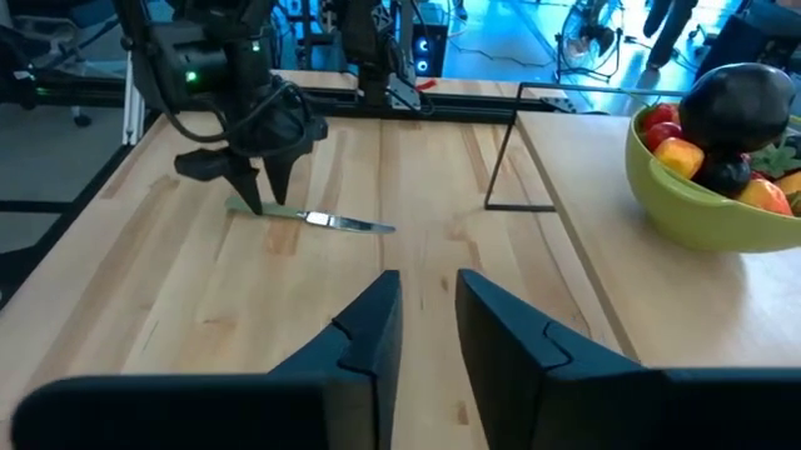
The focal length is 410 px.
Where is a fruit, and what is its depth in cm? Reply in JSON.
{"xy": [677, 151], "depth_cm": 26.6}
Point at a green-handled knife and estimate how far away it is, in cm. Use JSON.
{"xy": [321, 219], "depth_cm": 52.0}
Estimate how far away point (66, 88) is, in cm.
69.1
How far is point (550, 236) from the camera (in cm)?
53.0
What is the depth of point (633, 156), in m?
0.298
